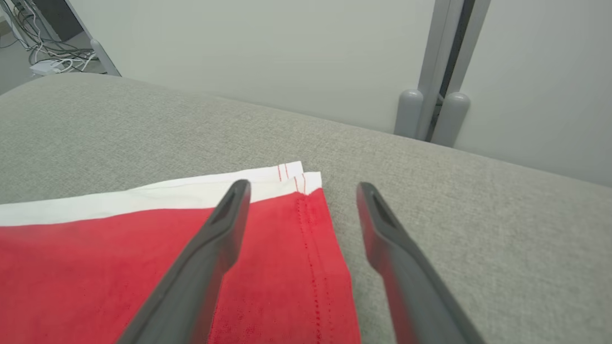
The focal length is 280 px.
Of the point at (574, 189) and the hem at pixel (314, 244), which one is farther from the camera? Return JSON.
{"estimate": "point at (574, 189)"}
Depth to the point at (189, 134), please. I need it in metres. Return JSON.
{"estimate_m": 0.250}
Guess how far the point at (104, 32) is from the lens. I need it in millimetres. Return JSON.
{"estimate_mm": 777}
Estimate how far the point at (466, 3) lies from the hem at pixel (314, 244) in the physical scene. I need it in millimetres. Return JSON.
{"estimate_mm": 393}
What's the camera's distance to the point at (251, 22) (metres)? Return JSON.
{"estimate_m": 0.521}
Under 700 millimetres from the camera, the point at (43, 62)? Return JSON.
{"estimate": false}
